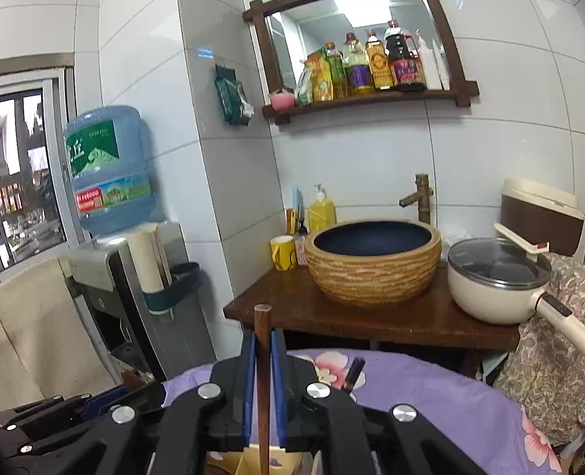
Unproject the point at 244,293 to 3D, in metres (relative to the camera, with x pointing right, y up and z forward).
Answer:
(-0.150, -0.175, 0.849)

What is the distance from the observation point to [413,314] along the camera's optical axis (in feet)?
1.968

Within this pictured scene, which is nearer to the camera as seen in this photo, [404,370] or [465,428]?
[465,428]

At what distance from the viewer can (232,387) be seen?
0.259 ft

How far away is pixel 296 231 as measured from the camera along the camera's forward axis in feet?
3.445

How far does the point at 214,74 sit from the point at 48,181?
0.717 m

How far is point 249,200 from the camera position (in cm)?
91.4

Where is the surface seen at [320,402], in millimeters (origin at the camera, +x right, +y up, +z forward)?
(9, -48, 71)

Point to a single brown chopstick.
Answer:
[263, 413]

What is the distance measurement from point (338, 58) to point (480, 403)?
3.212 ft

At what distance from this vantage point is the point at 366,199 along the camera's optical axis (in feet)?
3.208

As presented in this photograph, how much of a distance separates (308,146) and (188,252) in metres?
0.576

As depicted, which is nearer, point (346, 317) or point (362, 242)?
point (346, 317)

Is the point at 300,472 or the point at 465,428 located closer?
the point at 300,472

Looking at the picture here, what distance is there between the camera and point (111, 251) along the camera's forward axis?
2.007 feet

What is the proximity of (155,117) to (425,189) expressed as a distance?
87.0 cm

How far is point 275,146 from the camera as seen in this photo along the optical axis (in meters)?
1.061

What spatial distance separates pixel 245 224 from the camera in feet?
2.932
